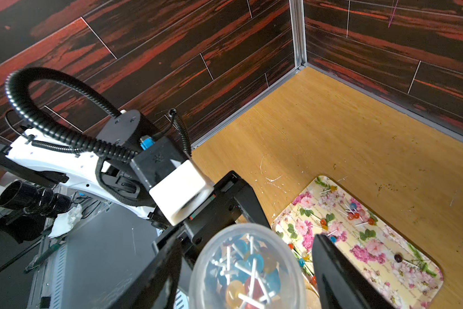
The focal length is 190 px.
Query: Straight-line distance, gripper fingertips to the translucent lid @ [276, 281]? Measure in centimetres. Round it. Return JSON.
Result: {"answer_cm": 2}
